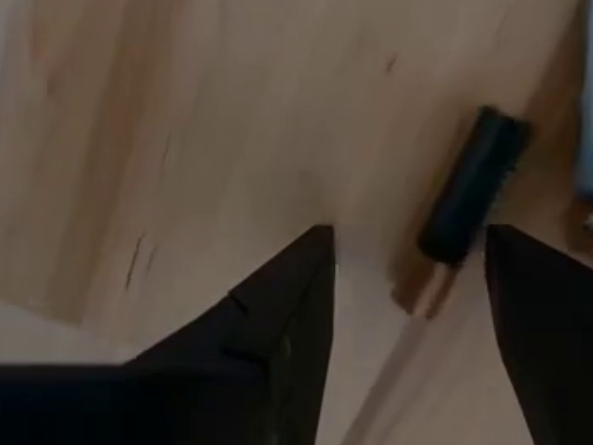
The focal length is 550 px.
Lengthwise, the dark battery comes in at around 3.1 centimeters.
